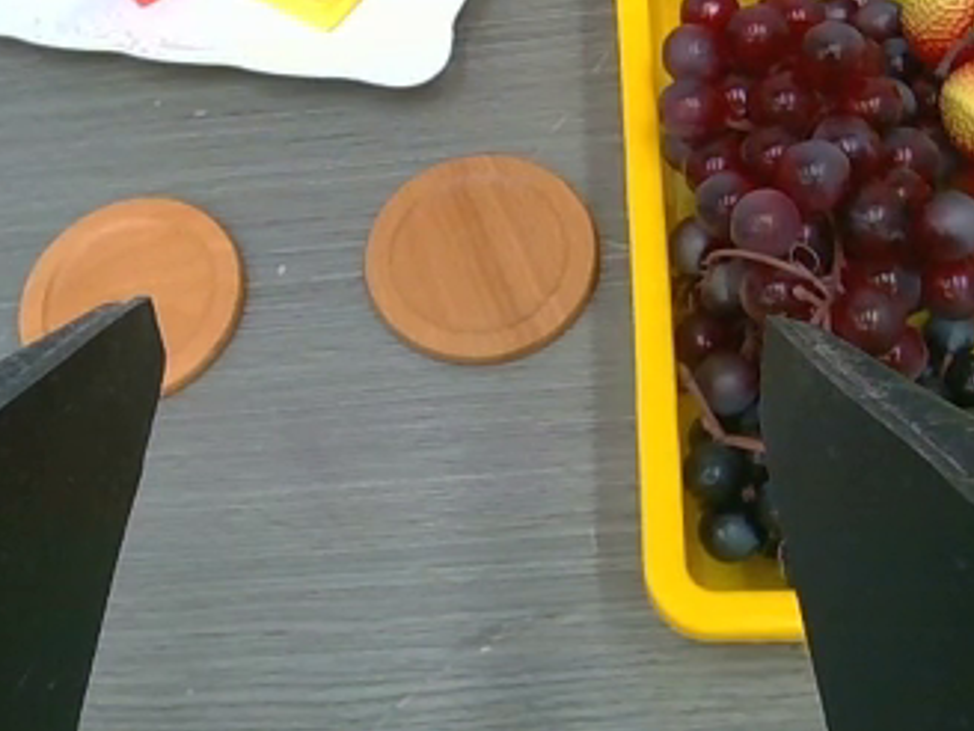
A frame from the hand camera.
Which way does the light orange-brown coaster @ <161, 251> travel if it's shoved inward, toward the photo's middle, right or left?
Right

Someone facing the camera is told to glance toward the light orange-brown coaster @ <161, 251>. With 12 o'clock straight ahead, should they glance nearer 9 o'clock or 3 o'clock?
3 o'clock

